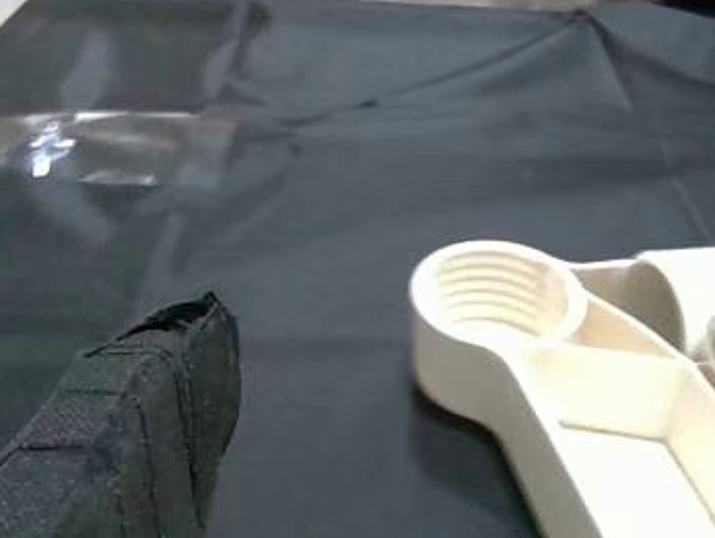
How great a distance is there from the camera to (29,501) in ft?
0.222

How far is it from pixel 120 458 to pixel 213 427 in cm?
2.3

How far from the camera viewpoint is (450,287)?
0.864 ft

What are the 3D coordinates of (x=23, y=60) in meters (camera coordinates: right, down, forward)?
(-0.187, -0.118, 0.492)

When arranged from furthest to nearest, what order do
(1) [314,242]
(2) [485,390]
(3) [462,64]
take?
(3) [462,64] > (1) [314,242] > (2) [485,390]

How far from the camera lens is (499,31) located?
554 millimetres

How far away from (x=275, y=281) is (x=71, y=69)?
0.233 metres

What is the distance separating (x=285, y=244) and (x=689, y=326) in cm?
17.1

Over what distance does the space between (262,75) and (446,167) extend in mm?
143

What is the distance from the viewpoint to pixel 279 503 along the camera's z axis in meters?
0.245

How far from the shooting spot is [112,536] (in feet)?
0.238

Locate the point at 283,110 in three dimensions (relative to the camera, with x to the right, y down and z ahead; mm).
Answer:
(-38, -84, 449)

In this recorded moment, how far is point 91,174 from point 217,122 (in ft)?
0.242

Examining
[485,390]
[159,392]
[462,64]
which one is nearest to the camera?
[159,392]

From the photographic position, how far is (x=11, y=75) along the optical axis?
1.561ft

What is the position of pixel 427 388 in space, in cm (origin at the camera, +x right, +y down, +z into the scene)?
(2.3, 3.7, 26.3)

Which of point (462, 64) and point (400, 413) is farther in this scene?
point (462, 64)

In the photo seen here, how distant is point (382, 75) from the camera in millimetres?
489

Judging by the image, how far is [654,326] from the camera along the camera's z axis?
0.851 ft

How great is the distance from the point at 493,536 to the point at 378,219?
0.538ft

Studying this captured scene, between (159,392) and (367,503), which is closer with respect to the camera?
(159,392)

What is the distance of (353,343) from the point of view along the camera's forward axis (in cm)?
30.1

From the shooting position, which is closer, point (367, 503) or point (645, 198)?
point (367, 503)
